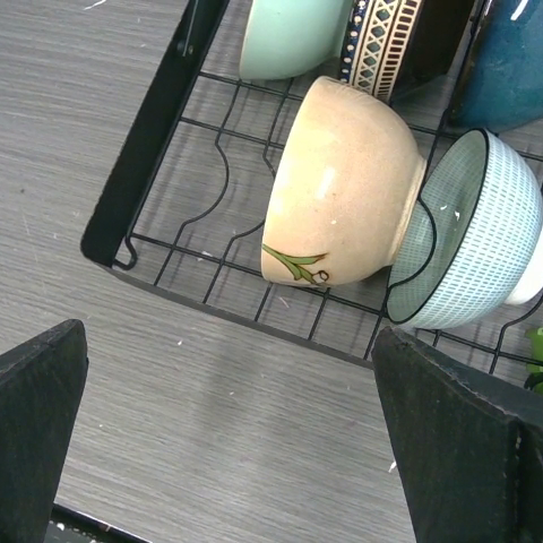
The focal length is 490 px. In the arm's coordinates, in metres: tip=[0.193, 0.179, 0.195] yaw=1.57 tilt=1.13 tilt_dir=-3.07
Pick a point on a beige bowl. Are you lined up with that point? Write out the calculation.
Beige bowl: pixel (345, 189)
Spot straight below the gripper: (275, 371)
Gap right in the image ≈ 0.043 m
Gap up in the image ≈ 0.074 m
Image right, in the arm's axes = (cos(yaw), sin(yaw)) = (cos(1.57), sin(1.57)) = (0.001, 1.000)
Image up, in the arm's axes = (-sin(yaw), cos(yaw)) = (-1.000, 0.001)
Move = gap right * image right + gap up * image up = 0.043 * (0.001, 1.000) + 0.074 * (-1.000, 0.001) = (-0.074, 0.043) m
Goal = tip + move = (0.193, 0.179) + (-0.074, 0.043) = (0.119, 0.222) m
Length of the move = sqrt((-0.074)^2 + 0.043^2) = 0.086 m
Lined up (within 0.02 m)? 0.086 >= 0.02, so no
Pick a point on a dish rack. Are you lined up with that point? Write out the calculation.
Dish rack: pixel (172, 234)
Spot straight below the gripper: (275, 371)
Gap right in the image ≈ -0.072 m
Gap up in the image ≈ 0.098 m
Image right, in the arm's axes = (cos(yaw), sin(yaw)) = (cos(1.57), sin(1.57)) = (0.001, 1.000)
Image up, in the arm's axes = (-sin(yaw), cos(yaw)) = (-1.000, 0.001)
Move = gap right * image right + gap up * image up = -0.072 * (0.001, 1.000) + 0.098 * (-1.000, 0.001) = (-0.098, -0.072) m
Goal = tip + move = (0.193, 0.179) + (-0.098, -0.072) = (0.095, 0.107) m
Length of the move = sqrt((-0.098)^2 + (-0.072)^2) = 0.122 m
Lined up (within 0.02 m)? 0.122 >= 0.02, so no
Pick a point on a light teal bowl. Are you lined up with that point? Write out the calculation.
Light teal bowl: pixel (295, 28)
Spot straight below the gripper: (275, 371)
Gap right in the image ≈ 0.024 m
Gap up in the image ≈ 0.185 m
Image right, in the arm's axes = (cos(yaw), sin(yaw)) = (cos(1.57), sin(1.57)) = (0.001, 1.000)
Image up, in the arm's axes = (-sin(yaw), cos(yaw)) = (-1.000, 0.001)
Move = gap right * image right + gap up * image up = 0.024 * (0.001, 1.000) + 0.185 * (-1.000, 0.001) = (-0.185, 0.024) m
Goal = tip + move = (0.193, 0.179) + (-0.185, 0.024) = (0.008, 0.203) m
Length of the move = sqrt((-0.185)^2 + 0.024^2) = 0.187 m
Lined up (within 0.02 m)? 0.187 >= 0.02, so no
